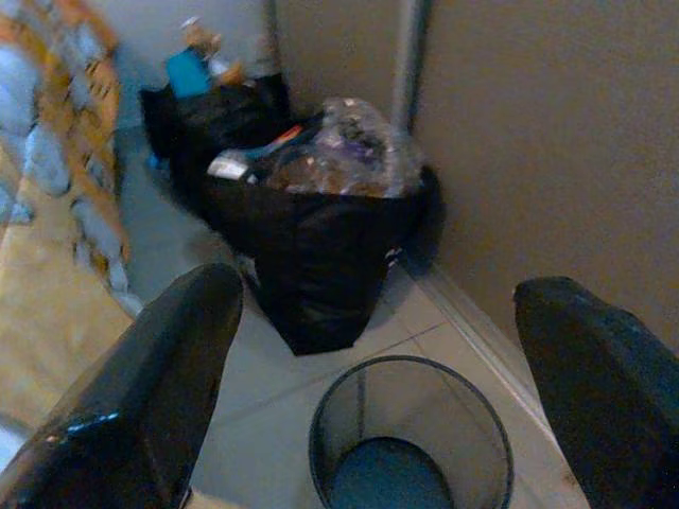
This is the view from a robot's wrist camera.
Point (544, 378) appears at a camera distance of 9cm.
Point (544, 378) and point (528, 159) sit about 64cm from each other.
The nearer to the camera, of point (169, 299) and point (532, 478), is point (169, 299).
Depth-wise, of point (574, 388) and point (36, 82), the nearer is point (574, 388).
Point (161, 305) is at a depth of 8cm.
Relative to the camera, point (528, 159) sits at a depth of 66cm.
